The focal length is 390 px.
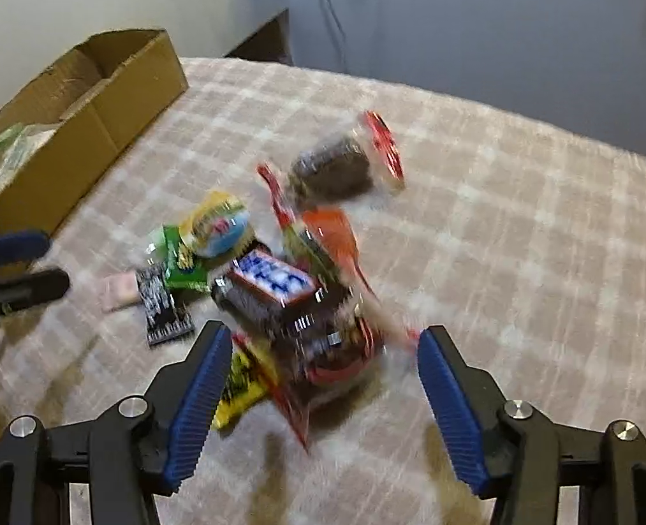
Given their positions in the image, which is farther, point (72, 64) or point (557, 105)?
point (557, 105)

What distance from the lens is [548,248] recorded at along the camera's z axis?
0.190m

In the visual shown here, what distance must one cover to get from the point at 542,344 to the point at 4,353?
0.332m

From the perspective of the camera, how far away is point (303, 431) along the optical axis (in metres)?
0.159

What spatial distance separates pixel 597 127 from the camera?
558 millimetres

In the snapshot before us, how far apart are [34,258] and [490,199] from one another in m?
0.276

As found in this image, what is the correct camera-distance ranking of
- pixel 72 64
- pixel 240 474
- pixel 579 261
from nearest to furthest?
pixel 240 474, pixel 579 261, pixel 72 64

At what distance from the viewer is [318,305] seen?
0.515 ft

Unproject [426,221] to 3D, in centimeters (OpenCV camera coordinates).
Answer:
(5.7, -2.3, 21.3)

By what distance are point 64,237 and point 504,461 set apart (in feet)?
1.005

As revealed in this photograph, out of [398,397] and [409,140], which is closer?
[398,397]

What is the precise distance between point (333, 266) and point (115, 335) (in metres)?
0.132

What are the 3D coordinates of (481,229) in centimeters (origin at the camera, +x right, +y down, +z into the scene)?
(8.7, -1.7, 20.4)

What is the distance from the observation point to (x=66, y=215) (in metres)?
0.267

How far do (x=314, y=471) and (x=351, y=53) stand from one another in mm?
782

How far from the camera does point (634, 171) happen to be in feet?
0.665

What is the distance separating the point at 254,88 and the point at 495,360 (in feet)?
0.903

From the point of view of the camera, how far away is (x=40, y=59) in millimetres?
340

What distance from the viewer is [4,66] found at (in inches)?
11.84

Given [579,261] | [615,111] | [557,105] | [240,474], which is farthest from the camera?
[557,105]

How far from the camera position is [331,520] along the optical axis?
140 millimetres

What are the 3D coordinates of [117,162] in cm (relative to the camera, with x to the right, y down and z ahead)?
(-17.4, -8.1, 29.1)
